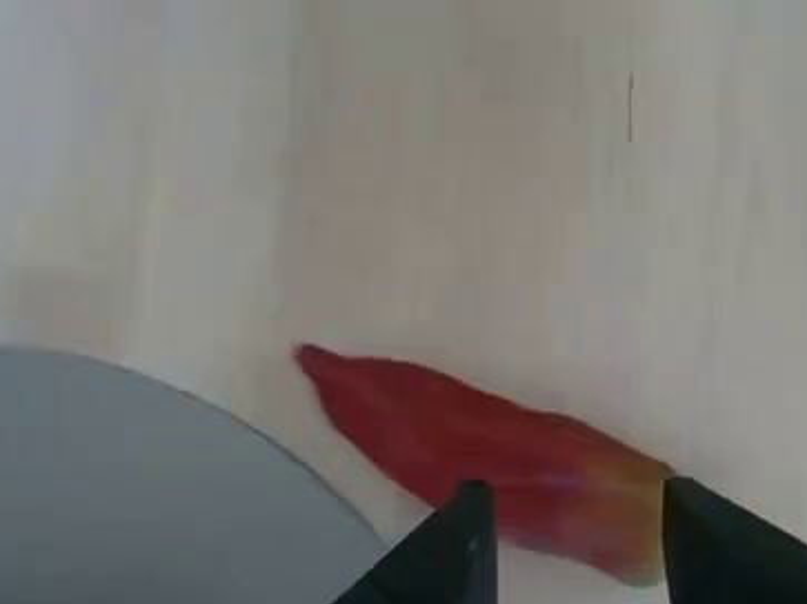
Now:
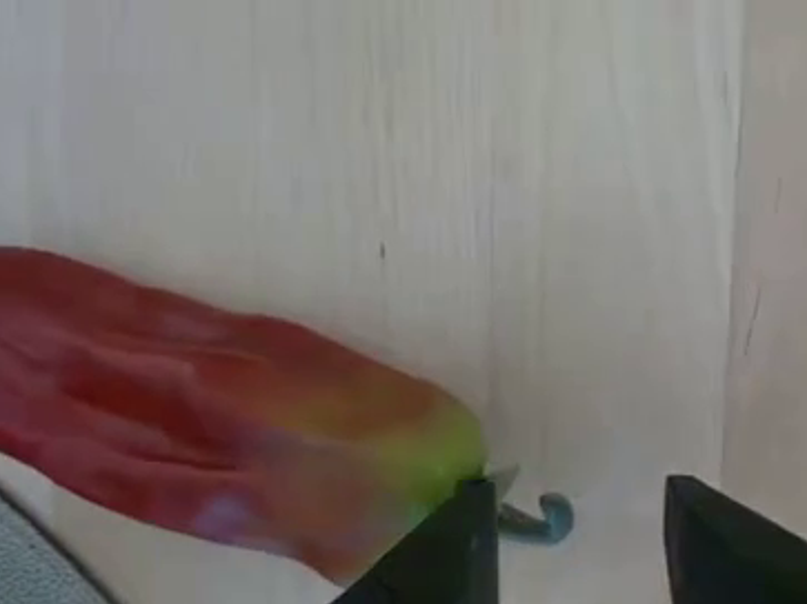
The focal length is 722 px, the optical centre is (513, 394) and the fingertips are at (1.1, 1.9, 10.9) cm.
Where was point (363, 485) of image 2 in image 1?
[624, 519]
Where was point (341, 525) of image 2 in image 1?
[615, 542]
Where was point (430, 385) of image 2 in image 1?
[653, 460]
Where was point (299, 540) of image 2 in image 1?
[592, 551]
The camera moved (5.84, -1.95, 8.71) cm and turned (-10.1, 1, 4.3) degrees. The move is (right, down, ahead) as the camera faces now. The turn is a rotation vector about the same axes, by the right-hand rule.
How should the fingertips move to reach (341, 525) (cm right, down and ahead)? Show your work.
Same point in image 1: (615, 542)
Lens distortion: small
With the camera's turn undone = (615, 542) rotated by (10.1, -1, -4.3) degrees = (606, 405)
Shift in x = 606 − 341 = 265 px
Pixels from centre = 606 − 513 = 93 px
Depth = (focal length × move right − pixels from centre × move ahead) ÷ shift = (722 × 5.84 − 93 × 8.71) ÷ 265 = (4216.48 − 810.03) ÷ 265 = 3406.45 ÷ 265 = 12.9 cm
Right of the camera = (x − centre x) × depth ÷ focal length = (341 − 513) × 12.9 ÷ 722 = -3.1 cm
Down from the camera = (y − centre y) × depth ÷ focal length = (525 − 394) × 12.9 ÷ 722 = 2.3 cm
From the fingertips = (right, down, depth) − fingertips = (-3.1, 2.3, 12.9) − (1.1, 1.9, 10.9) = (-4.2, 0.4, 2.0) cm
Would the fingertips close on that exact spot? no
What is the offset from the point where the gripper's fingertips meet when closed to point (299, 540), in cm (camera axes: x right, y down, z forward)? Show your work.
Same point in image 1: (592, 551)
Lens distortion: small
With the camera's turn undone = (592, 551) rotated by (10.1, -1, -4.3) degrees = (584, 416)
Shift in x = 584 − 299 = 285 px
Pixels from centre = 584 − 513 = 71 px
Depth = (focal length × move right − pixels from centre × move ahead) ÷ shift = (722 × 5.84 − 71 × 8.71) ÷ 285 = (4216.48 − 618.41) ÷ 285 = 3598.07 ÷ 285 = 12.6 cm
Right of the camera = (x − centre x) × depth ÷ focal length = (299 − 513) × 12.6 ÷ 722 = -3.7 cm
Down from the camera = (y − centre y) × depth ÷ focal length = (540 − 394) × 12.6 ÷ 722 = 2.5 cm
From the fingertips = (right, down, depth) − fingertips = (-3.7, 2.5, 12.6) − (1.1, 1.9, 10.9) = (-4.8, 0.6, 1.7) cm
Would the fingertips close on that exact spot? maybe
